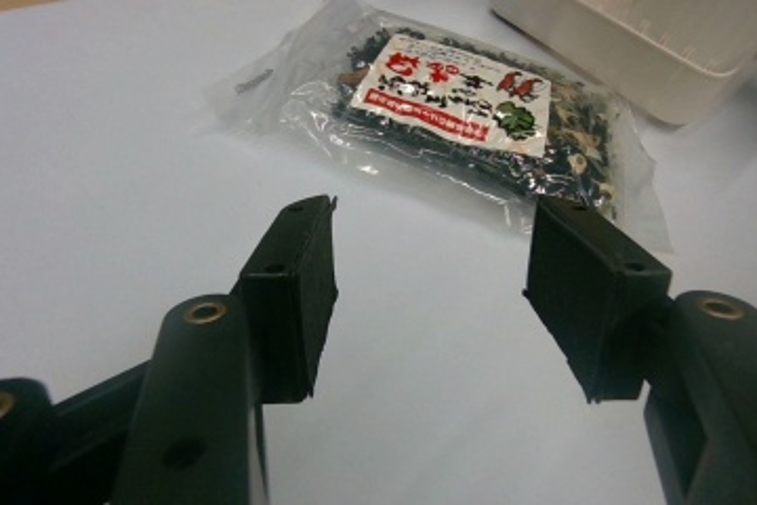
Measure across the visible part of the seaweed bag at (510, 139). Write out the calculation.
Actual size ≈ 27.7 cm
Endpoints: (267, 54), (650, 188)
Apparent size = sqrt((650 - 267)^2 + (188 - 54)^2) = 406 px
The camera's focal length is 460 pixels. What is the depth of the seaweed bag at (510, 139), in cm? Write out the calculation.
Depth = focal length * actual size / apparent size = 460 * 27.7 / 406 = 31.4 cm
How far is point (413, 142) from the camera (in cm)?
27.0
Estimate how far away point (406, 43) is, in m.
0.330
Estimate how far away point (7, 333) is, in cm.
17.8
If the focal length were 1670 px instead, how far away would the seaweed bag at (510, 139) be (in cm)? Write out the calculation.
Depth = focal length * actual size / apparent size = 1670 * 27.7 / 406 = 113.9 cm
